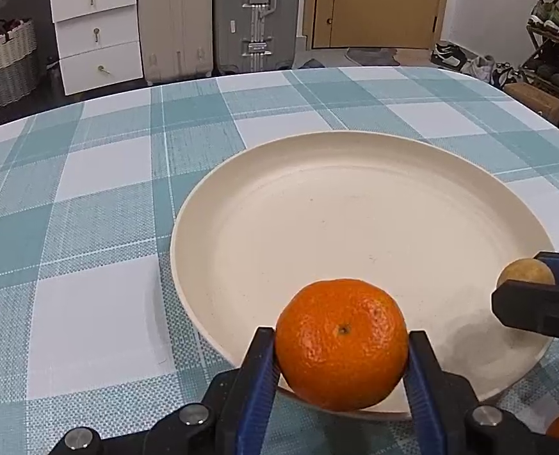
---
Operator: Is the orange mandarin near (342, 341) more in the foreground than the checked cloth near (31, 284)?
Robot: yes
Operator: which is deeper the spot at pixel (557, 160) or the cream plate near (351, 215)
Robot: spot at pixel (557, 160)
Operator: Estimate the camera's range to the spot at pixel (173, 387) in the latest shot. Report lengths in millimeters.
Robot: 179
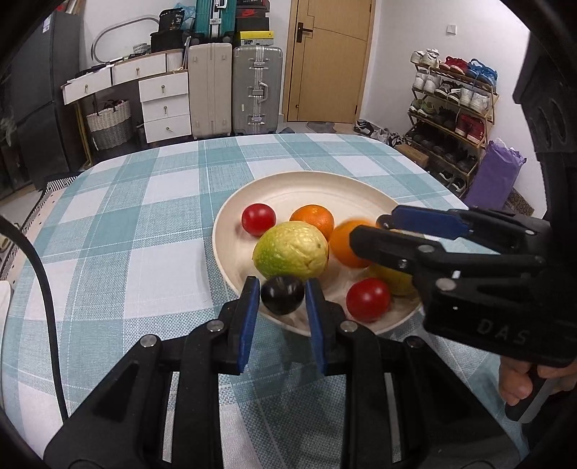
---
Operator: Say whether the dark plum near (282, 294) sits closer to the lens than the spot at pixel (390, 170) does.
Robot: yes
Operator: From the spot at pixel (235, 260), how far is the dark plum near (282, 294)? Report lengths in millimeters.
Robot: 94
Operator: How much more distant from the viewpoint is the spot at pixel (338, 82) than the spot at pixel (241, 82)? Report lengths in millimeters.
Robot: 727
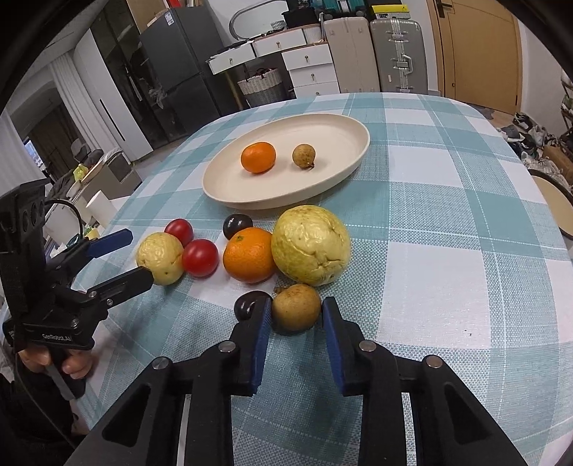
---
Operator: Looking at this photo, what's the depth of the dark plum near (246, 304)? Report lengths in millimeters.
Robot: 133
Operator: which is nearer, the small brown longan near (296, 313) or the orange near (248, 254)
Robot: small brown longan
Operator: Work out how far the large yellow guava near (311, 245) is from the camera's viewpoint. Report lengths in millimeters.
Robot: 123
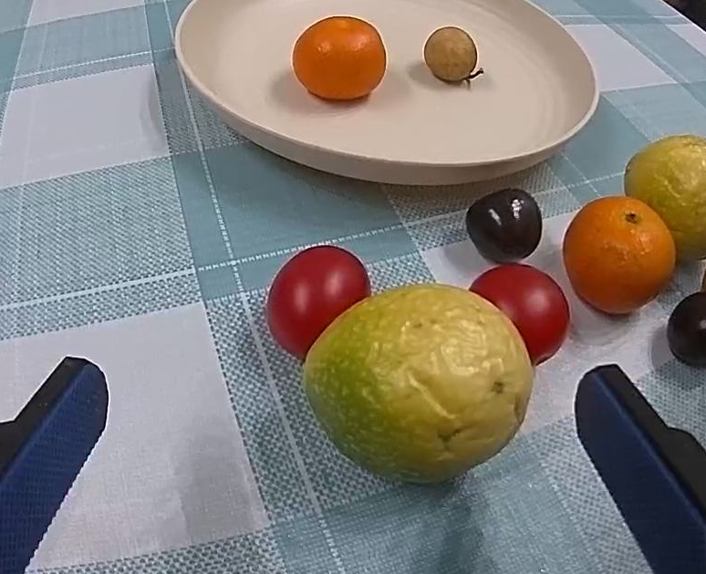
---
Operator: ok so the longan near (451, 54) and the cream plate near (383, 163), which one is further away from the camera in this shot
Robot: longan
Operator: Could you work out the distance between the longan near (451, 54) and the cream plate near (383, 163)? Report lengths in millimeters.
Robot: 115
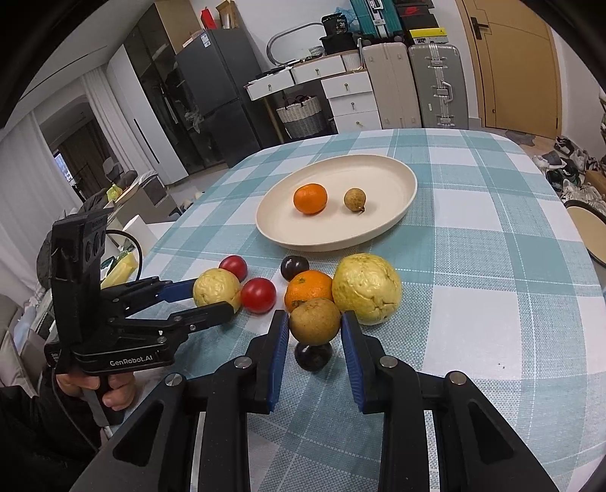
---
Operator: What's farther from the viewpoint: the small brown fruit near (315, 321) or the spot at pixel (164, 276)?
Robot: spot at pixel (164, 276)
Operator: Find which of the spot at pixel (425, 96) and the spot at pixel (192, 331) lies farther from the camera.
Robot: spot at pixel (425, 96)
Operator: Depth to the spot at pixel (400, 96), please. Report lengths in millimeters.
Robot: 1317
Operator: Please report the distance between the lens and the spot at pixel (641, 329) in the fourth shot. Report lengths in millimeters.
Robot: 212
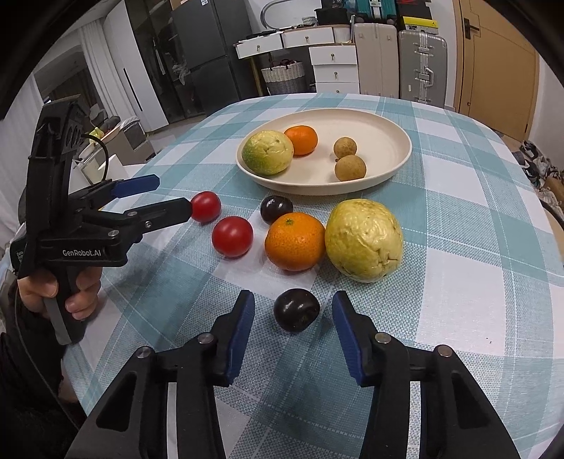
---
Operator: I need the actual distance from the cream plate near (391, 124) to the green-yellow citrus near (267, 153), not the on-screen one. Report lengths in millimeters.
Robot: 175
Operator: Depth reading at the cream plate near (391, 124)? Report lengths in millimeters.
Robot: 235
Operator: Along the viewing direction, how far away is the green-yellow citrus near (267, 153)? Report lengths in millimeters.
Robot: 202
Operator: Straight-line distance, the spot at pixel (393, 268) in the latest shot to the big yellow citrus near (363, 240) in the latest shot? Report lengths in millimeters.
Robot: 28
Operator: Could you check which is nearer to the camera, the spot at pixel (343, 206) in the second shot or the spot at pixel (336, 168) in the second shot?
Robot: spot at pixel (343, 206) in the second shot
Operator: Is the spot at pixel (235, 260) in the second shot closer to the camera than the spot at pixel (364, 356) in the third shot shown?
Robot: no
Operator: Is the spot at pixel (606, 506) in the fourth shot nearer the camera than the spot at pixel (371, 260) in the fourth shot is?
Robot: yes
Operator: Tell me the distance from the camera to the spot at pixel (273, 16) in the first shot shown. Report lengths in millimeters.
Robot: 1543
